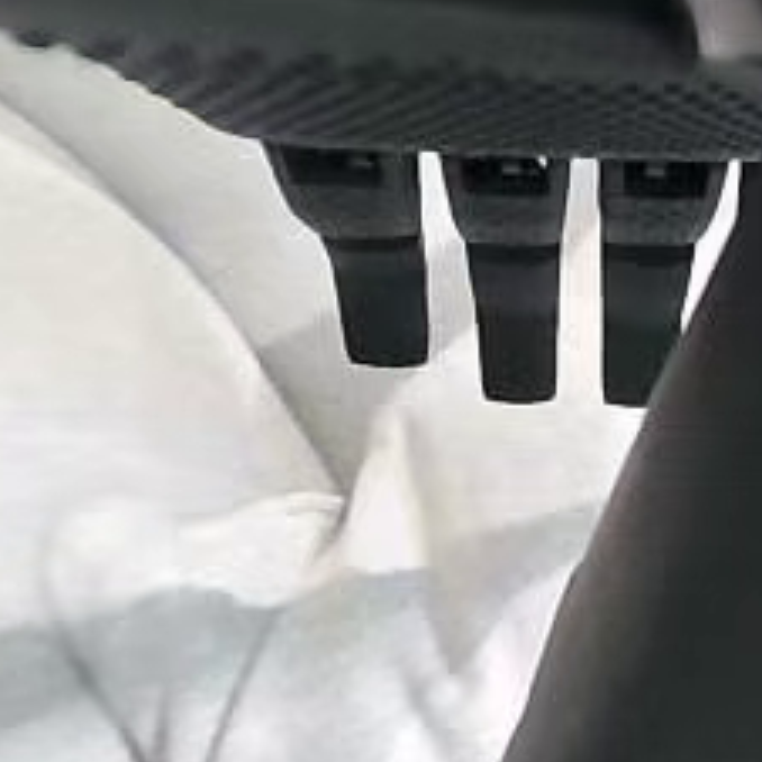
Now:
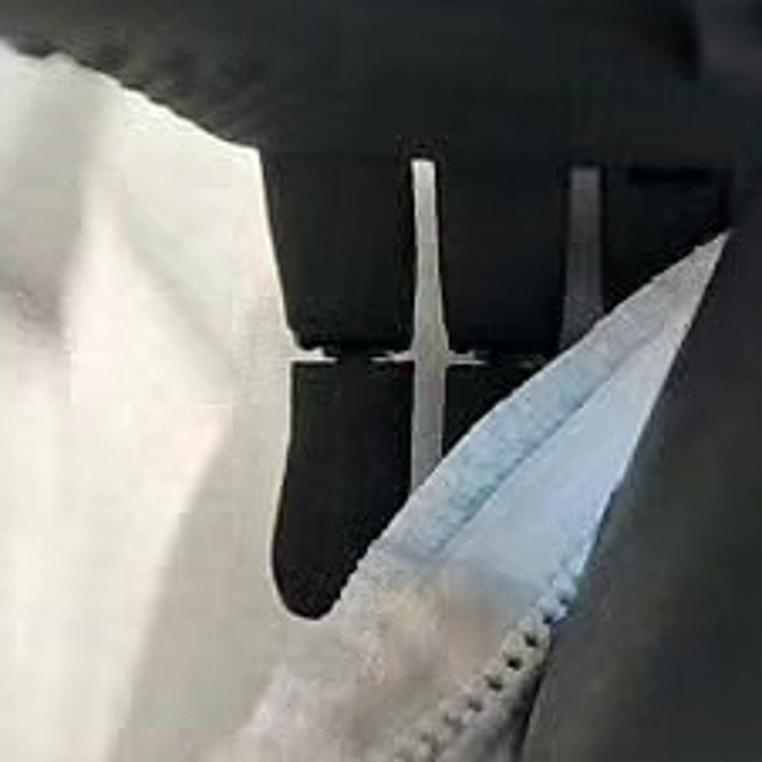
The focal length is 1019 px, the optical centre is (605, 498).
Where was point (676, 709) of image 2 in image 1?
on the gripper
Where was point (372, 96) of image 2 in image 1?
on the gripper
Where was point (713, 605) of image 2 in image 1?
on the gripper
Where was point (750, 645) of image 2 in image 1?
on the gripper
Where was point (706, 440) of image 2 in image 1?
on the gripper
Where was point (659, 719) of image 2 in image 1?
on the gripper
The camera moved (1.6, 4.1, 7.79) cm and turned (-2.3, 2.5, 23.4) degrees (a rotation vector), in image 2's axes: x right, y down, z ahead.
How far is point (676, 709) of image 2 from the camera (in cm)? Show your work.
Same point in image 1: it moves with the camera, so can't triangulate
Depth by eye ≈ 7.2 cm
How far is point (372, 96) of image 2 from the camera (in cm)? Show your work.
Same point in image 1: it moves with the camera, so can't triangulate
Depth by eye ≈ 7.0 cm
